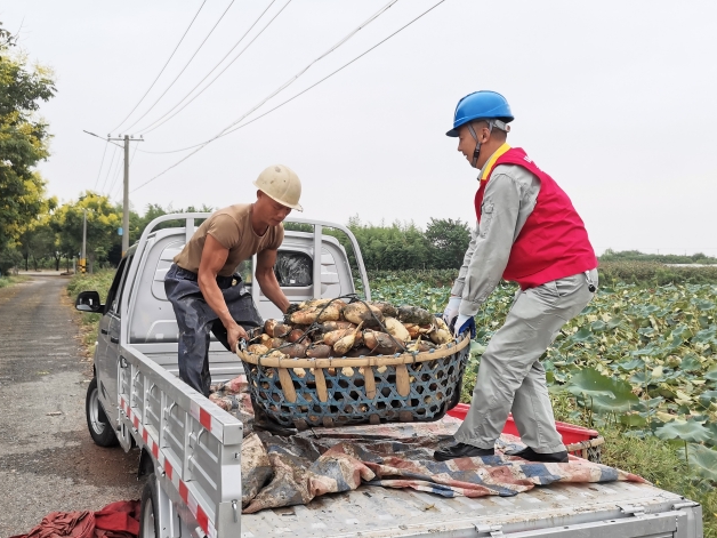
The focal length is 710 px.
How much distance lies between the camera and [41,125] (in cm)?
2586

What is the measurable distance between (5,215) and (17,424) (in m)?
19.2

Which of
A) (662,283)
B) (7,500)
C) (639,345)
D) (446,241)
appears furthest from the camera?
(446,241)

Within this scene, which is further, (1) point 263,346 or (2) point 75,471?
(2) point 75,471

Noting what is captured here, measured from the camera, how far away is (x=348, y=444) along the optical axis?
11.4 feet

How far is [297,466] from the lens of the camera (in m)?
2.99

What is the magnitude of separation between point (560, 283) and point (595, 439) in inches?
37.6

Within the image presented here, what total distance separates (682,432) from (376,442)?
3.60 meters

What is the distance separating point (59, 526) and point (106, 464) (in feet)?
6.74

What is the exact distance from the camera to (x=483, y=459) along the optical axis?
3.22m

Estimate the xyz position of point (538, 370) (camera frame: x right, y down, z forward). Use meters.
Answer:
(0.90, 0.51, 3.61)

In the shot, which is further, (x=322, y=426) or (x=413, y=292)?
(x=413, y=292)

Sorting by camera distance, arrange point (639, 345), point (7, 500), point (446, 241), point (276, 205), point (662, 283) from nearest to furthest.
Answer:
point (276, 205), point (7, 500), point (639, 345), point (662, 283), point (446, 241)

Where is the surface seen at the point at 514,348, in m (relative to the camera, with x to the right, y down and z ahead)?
(0.73, 0.37, 3.37)

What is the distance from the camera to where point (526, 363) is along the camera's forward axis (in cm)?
338

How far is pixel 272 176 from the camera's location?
412 centimetres

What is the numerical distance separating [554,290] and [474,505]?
1.16 m

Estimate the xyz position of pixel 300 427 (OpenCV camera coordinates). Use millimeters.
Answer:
(-270, 742, 3312)

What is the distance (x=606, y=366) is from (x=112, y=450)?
6573 millimetres

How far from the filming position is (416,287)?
89.9 ft

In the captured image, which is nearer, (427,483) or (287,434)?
(427,483)

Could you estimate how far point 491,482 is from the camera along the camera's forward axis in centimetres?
293

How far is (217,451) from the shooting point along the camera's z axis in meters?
2.21
